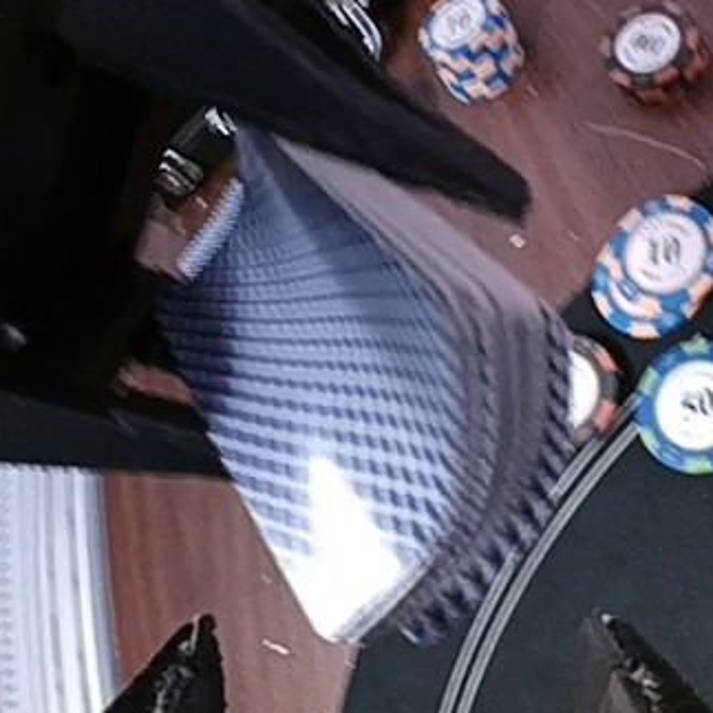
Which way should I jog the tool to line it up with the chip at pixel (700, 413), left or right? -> right
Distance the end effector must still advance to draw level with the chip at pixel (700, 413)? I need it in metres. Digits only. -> 0.11
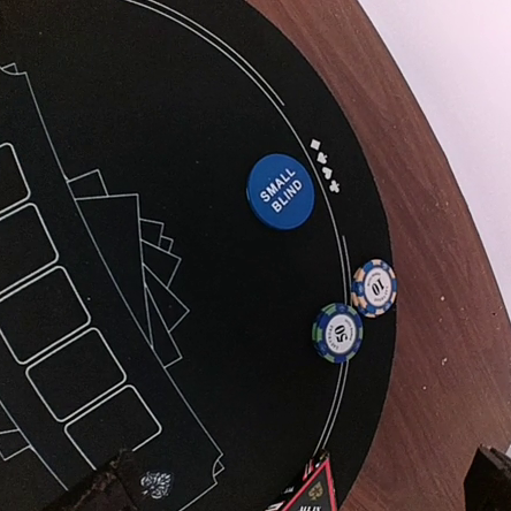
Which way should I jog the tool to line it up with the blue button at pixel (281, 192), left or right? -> left
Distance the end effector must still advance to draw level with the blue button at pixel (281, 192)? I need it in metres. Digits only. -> 0.18
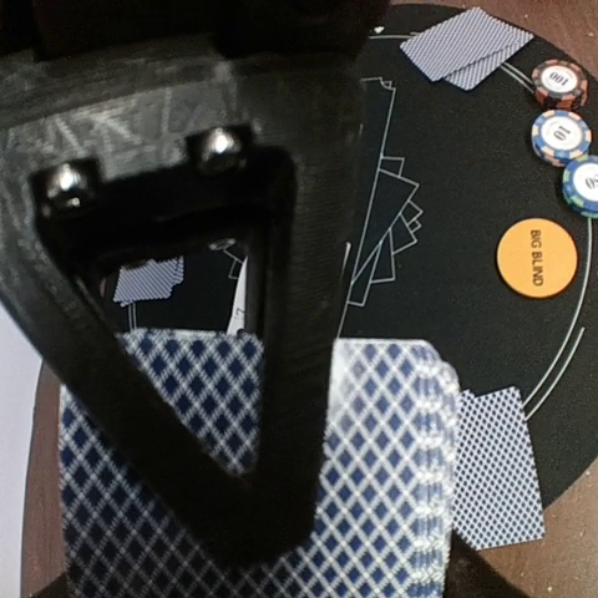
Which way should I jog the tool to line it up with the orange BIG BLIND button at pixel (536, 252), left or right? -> right
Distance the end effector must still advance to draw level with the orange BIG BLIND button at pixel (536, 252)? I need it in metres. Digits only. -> 0.14
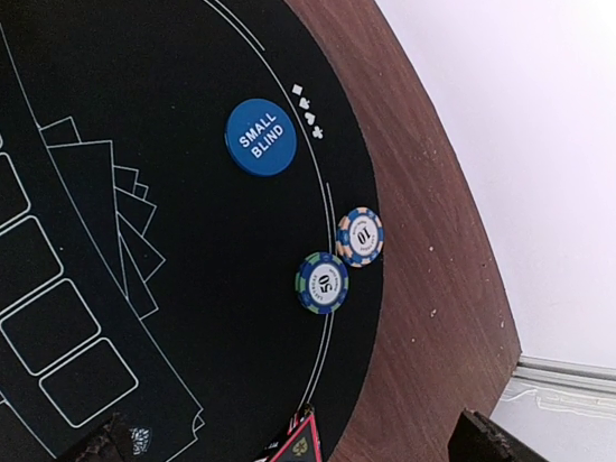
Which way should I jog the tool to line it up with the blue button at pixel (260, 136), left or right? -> left
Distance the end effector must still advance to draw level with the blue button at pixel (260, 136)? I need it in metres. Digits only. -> 0.17
